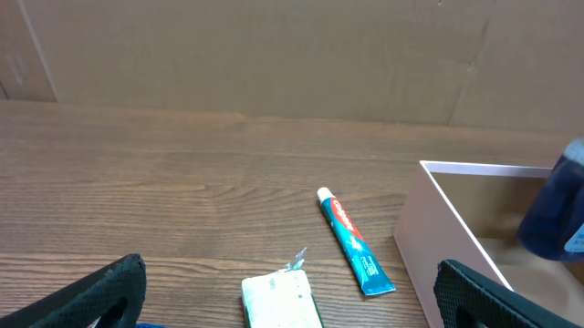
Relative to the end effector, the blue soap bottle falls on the right.
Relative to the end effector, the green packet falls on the left.
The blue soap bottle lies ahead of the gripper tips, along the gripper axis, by 0.13 m.
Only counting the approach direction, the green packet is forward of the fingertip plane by 0.10 m.
